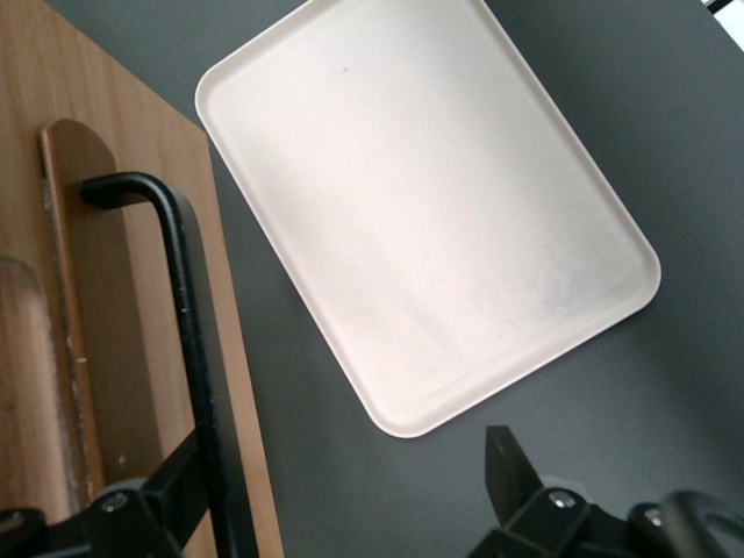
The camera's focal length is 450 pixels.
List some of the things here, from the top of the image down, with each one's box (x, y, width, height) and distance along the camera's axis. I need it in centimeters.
white plastic tray: [196, 0, 464, 437], 38.9 cm
wooden box with handle: [0, 0, 282, 557], 13.2 cm

